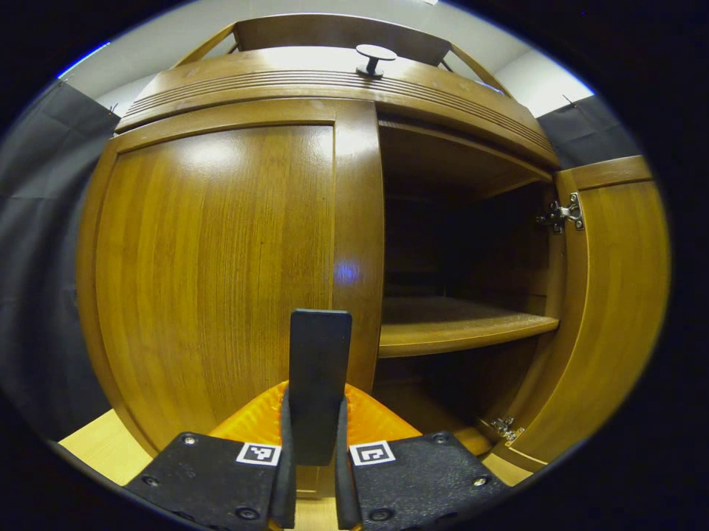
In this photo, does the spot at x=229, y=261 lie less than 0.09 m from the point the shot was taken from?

no

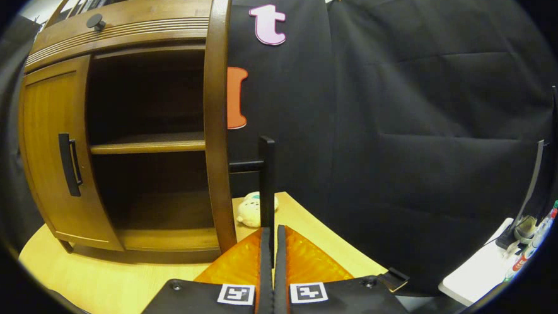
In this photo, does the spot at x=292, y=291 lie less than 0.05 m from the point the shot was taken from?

no

